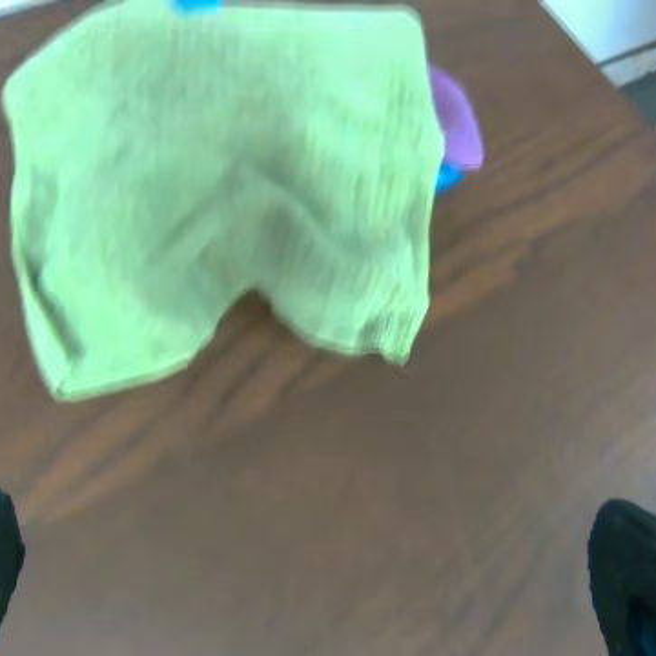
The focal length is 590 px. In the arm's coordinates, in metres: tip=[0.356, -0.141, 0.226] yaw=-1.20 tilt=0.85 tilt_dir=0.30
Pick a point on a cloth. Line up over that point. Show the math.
Cloth: at (228, 144)
Where the gripper would land: (265, 572)
Offset right in the picture ≈ -0.028 m
Offset up in the picture ≈ 0.217 m
Picture right, in the arm's axes = (cos(yaw), sin(yaw)) = (cos(-1.20), sin(-1.20)) = (0.362, -0.932)
Picture up, in the arm's axes = (-sin(yaw), cos(yaw)) = (0.932, 0.362)
Move = offset right × picture right + offset up × picture up = -0.028 × (0.362, -0.932) + 0.217 × (0.932, 0.362) = (0.192, 0.105) m
New position = tip + move = (0.356, -0.141) + (0.192, 0.105) = (0.548, -0.036) m
Distance to move = √(0.192² + 0.105²) = 0.219 m
Lined up to begin with (within 0.02 m)? 0.219 ≥ 0.02, so no
